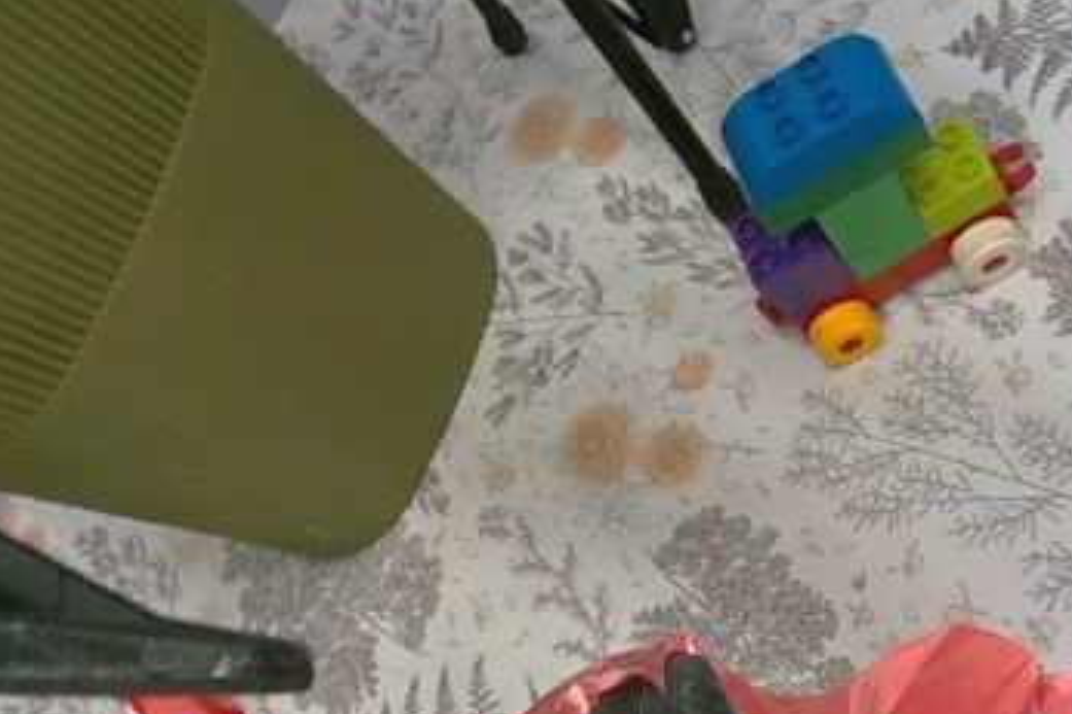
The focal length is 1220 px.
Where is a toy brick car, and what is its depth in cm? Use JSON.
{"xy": [866, 202], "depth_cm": 43.3}
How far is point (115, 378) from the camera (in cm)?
43.9
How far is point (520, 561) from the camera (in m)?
0.56
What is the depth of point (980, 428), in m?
0.47
